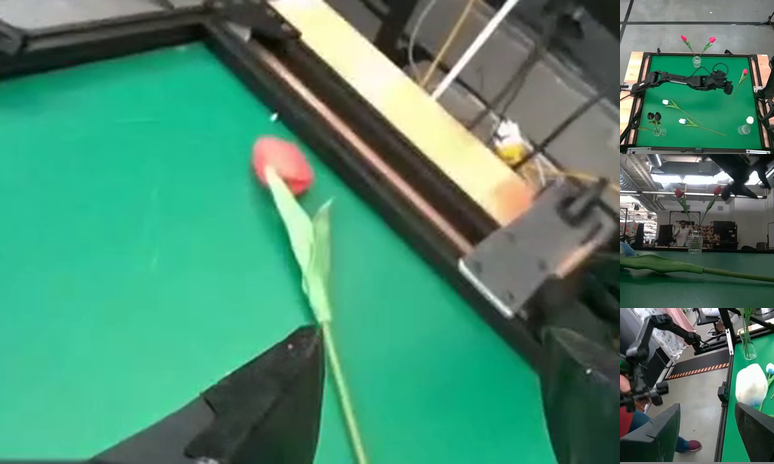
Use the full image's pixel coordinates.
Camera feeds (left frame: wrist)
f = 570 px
**Left or right: which way must the jaws travel to line up with the loose pink-red tulip at x=280, y=162?**
Left.

